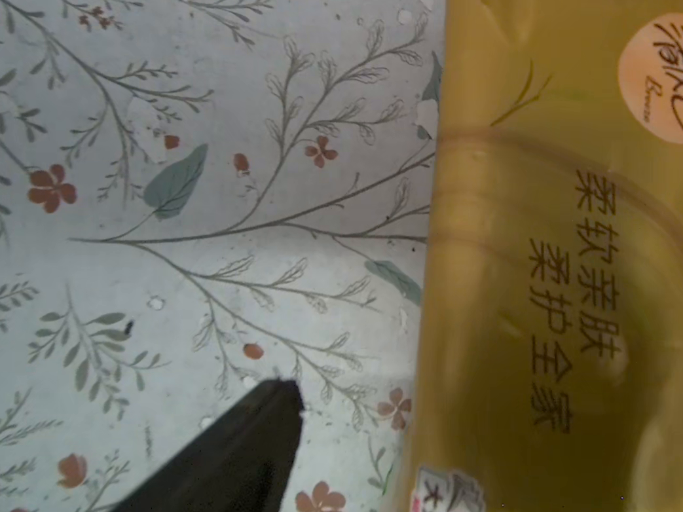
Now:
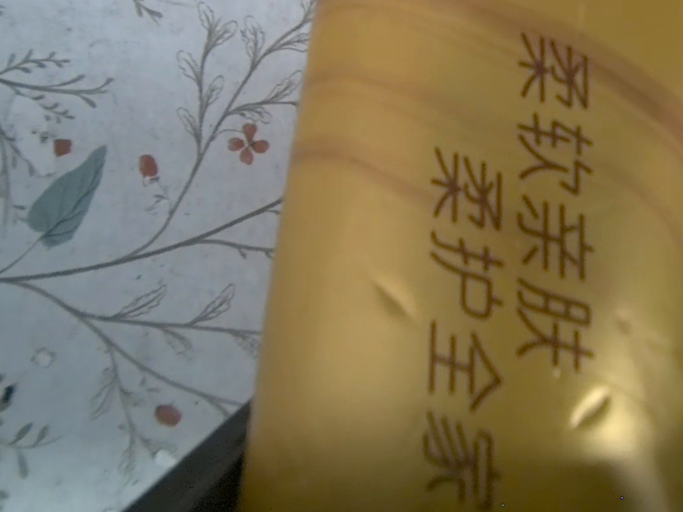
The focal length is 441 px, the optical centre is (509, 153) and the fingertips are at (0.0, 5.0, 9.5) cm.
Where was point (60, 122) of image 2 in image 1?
[170, 121]
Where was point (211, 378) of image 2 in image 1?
[287, 326]
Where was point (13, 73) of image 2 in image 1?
[131, 79]
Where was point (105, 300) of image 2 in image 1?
[206, 263]
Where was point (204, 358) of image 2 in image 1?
[282, 311]
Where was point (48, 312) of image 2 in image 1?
[160, 269]
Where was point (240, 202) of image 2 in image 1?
[313, 196]
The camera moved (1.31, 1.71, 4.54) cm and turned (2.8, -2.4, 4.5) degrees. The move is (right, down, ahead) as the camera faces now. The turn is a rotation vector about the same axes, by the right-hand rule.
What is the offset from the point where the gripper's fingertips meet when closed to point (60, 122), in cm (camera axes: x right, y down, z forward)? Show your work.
Match in image 1: (170, 121)
Lens distortion: small
Corrected for the turn = (170, 121) rotated by (-2.8, 2.4, -4.5) degrees = (198, 168)
Shift in x = 198 - 60 = 138 px
Pixels from centre = 198 - 509 = -311 px
Depth = (focal length * move right - pixels from centre * move ahead) / shift = (441 * 1.31 - (-311) * 4.54) / 138 = (577.71 - (-1411.94)) / 138 = 1989.65 / 138 = 14.4 cm
Right of the camera = (x - centre x) * depth / focal length = (60 - 509) * 14.4 / 441 = -14.7 cm
Down from the camera = (y - centre y) * depth / focal length = (122 - 153) * 14.4 / 441 = -1.0 cm
Offset = (right, down, depth) - fingertips = (-14.7, -1.0, 14.4) - (0.0, 5.0, 9.5) = (-14.7, -6.0, 4.9) cm
Between the fingers? no
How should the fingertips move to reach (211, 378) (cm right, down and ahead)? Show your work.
Match in image 1: (287, 326)
Lens distortion: small
Corrected for the turn = (287, 326) rotated by (-2.8, 2.4, -4.5) degrees = (320, 364)
Shift in x = 320 - 211 = 109 px
Pixels from centre = 320 - 509 = -189 px
Depth = (focal length * move right - pixels from centre * move ahead) / shift = (441 * 1.31 - (-189) * 4.54) / 109 = (577.71 - (-858.06)) / 109 = 1435.77 / 109 = 13.2 cm
Right of the camera ~ -8.9 cm
Down from the camera ~ 6.3 cm
Offset = (right, down, depth) - fingertips = (-8.9, 6.3, 13.2) - (0.0, 5.0, 9.5) = (-8.9, 1.3, 3.7) cm
Between the fingers? no
